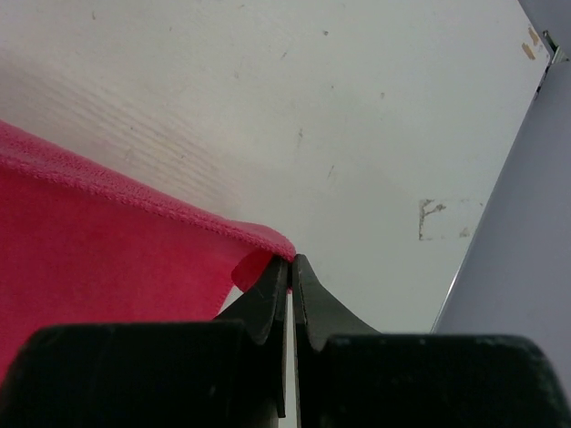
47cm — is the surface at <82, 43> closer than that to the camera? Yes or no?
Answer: yes
